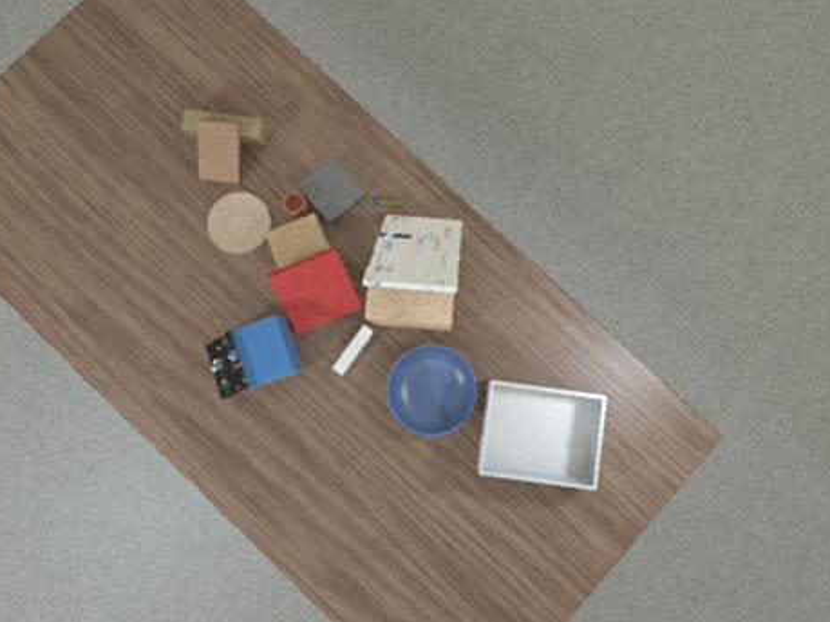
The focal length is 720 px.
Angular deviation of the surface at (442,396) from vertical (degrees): 89 deg
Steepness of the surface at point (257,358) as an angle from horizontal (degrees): 0 deg
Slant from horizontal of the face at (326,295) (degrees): 33 deg
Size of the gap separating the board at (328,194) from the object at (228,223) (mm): 63 mm
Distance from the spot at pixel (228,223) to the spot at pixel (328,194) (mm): 173 mm
